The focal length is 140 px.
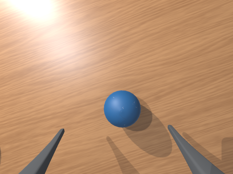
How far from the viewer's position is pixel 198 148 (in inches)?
6.24

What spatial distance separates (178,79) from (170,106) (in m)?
0.034

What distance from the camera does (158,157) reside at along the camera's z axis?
0.162m

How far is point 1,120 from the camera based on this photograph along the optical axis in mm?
183

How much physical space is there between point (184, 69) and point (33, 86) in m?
0.191

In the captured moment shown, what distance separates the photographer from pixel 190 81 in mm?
162

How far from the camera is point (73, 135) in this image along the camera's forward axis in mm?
173

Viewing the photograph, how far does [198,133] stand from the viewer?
159 mm

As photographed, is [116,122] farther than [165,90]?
No

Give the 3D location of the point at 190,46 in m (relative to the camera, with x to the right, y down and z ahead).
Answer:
(0.088, -0.049, 0.163)

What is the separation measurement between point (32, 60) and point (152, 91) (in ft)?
0.530

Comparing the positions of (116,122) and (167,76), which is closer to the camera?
(116,122)

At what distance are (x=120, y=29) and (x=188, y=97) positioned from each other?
0.383 feet

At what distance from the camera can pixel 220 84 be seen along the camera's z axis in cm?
15.9

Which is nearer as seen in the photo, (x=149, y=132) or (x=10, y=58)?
(x=149, y=132)

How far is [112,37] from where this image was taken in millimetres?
172

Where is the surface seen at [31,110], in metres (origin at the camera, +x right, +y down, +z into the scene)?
(-0.111, 0.031, 0.179)

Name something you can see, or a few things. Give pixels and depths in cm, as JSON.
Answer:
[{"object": "ball", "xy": [122, 109], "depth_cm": 12.9}]
